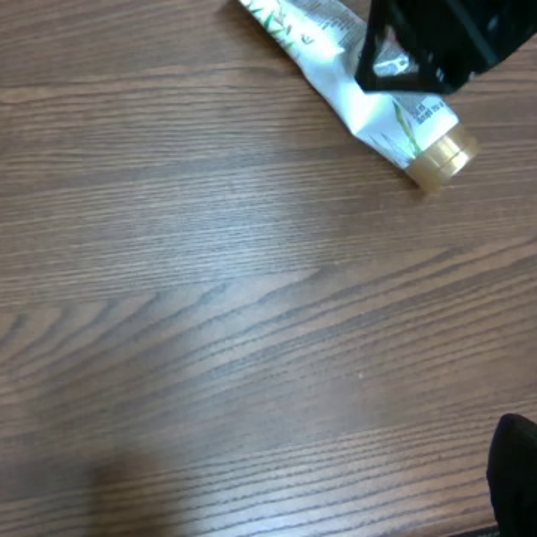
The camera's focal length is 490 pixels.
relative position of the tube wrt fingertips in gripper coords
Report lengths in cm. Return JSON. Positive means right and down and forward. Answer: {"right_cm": 12.6, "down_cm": -1.4, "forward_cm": 28.1}
